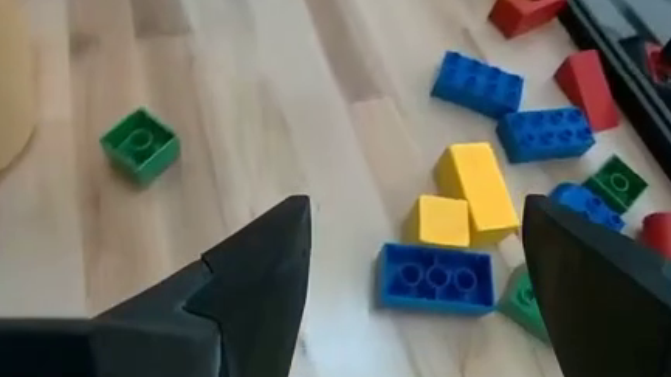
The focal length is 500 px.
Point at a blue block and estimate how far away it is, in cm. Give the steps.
Location: (433, 278)
Edges: (379, 274), (493, 285)
Size in pixels = √((493 − 379)² + (285 − 274)²) = 115 px
True size ≈ 6.6 cm
Distance from the camera = focal length × true size ÷ size in pixels = 500 × 6.6 ÷ 115 = 28.7 cm
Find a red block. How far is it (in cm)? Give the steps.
Location: (581, 81)
Edges: (572, 54), (599, 130)
Size in pixels = √((599 − 572)² + (130 − 54)²) = 81 px
True size ≈ 6.4 cm
Distance from the camera = focal length × true size ÷ size in pixels = 500 × 6.4 ÷ 81 = 39.5 cm
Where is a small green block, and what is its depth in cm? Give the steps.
Location: (140, 143)
Edges: (118, 123), (164, 169)
Size in pixels = √((164 − 118)² + (169 − 123)²) = 65 px
True size ≈ 3.8 cm
Distance from the camera = focal length × true size ÷ size in pixels = 500 × 3.8 ÷ 65 = 29.2 cm
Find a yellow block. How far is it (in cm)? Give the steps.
Location: (468, 171)
Edges: (456, 145), (493, 242)
Size in pixels = √((493 − 456)² + (242 − 145)²) = 104 px
True size ≈ 6.4 cm
Distance from the camera = focal length × true size ÷ size in pixels = 500 × 6.4 ÷ 104 = 30.8 cm
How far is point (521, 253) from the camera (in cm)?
32.2
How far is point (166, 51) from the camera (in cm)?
35.5
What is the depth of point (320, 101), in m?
0.357
